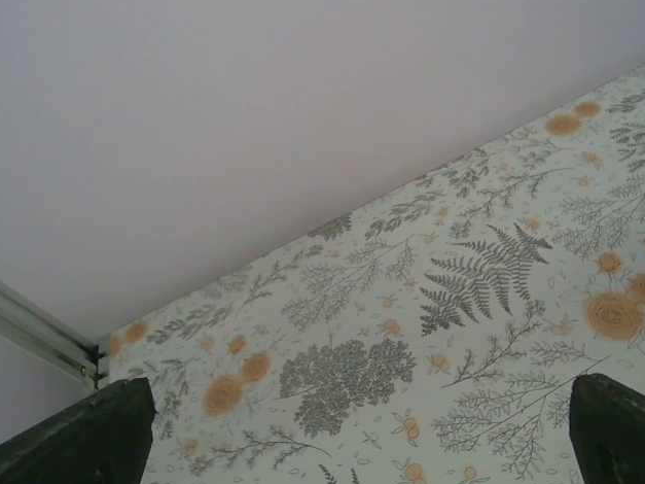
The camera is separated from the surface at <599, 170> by 46.2 centimeters.
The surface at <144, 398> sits 9.6 centimeters from the camera.
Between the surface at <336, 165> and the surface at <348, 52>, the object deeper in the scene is the surface at <336, 165>.
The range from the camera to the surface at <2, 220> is 43.8 centimeters.
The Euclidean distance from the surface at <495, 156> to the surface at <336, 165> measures 19.4 centimeters.
